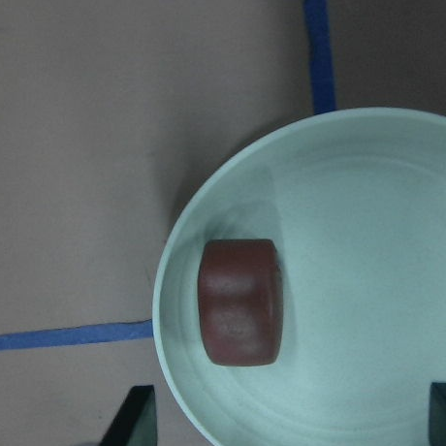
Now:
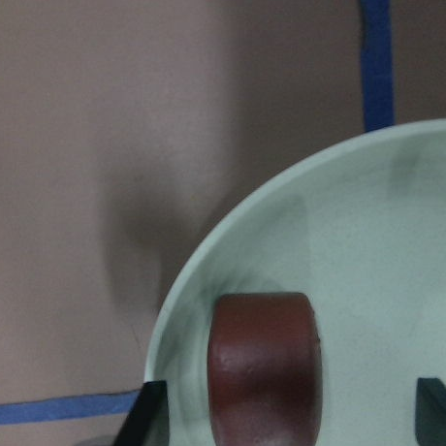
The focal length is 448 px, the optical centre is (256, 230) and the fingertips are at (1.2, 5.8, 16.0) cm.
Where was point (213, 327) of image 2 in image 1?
[201, 263]
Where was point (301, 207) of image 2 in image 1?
[268, 175]
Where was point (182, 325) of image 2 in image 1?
[181, 263]
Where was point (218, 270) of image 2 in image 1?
[207, 221]
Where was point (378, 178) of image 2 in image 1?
[324, 154]
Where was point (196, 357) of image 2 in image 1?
[192, 290]
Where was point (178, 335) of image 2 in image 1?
[178, 270]
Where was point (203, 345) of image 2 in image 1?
[196, 279]
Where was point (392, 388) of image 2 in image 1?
[344, 320]
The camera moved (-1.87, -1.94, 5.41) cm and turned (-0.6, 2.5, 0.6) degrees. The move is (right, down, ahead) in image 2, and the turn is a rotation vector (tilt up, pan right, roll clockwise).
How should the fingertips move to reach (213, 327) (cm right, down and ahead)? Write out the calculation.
Match in image 1: (201, 263)
Lens distortion: small
With the camera's turn undone = (201, 263) rotated by (0.6, -2.5, -0.6) degrees = (181, 259)
Shift in y = 259 - 327 = -68 px
Pixels from centre = 259 - 230 = 29 px
Depth = (focal length * move down - pixels from centre * move ahead) / shift = (448 * (-1.94) - 29 * 5.41) / (-68) = (-869.12 - 156.89) / (-68) = -1026.01 / (-68) = 15.1 cm
Right of the camera = (x - centre x) * depth / focal length = (213 - 256) * 15.1 / 448 = -1.4 cm
Down from the camera = (y - centre y) * depth / focal length = (327 - 230) * 15.1 / 448 = 3.3 cm
From the fingertips = (right, down, depth) - fingertips = (-1.4, 3.3, 15.1) - (1.2, 5.8, 16.0) = (-2.6, -2.5, -0.9) cm
Is that point where the fingertips would close? no
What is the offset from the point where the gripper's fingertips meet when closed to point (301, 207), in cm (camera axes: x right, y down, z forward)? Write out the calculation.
Match in image 1: (268, 175)
Lens distortion: small
With the camera's turn undone = (268, 175) rotated by (0.6, -2.5, -0.6) degrees = (248, 170)
Shift in x = 248 - 301 = -53 px
Pixels from centre = 248 - 256 = -8 px
Depth = (focal length * move right - pixels from centre * move ahead) / shift = (448 * (-1.87) - (-8) * 5.41) / (-53) = (-837.76 - (-43.28)) / (-53) = -794.48 / (-53) = 15.0 cm
Right of the camera = (x - centre x) * depth / focal length = (301 - 256) * 15.0 / 448 = 1.5 cm
Down from the camera = (y - centre y) * depth / focal length = (207 - 230) * 15.0 / 448 = -0.8 cm
From the fingertips = (right, down, depth) - fingertips = (1.5, -0.8, 15.0) - (1.2, 5.8, 16.0) = (0.3, -6.6, -1.0) cm
Is that point where the fingertips would close? no
